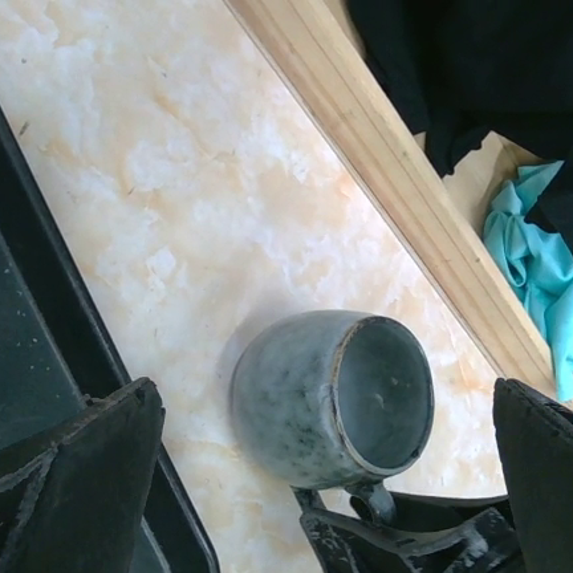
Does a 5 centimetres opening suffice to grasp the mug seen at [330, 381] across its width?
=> No.
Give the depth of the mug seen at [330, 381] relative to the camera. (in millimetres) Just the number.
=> 262
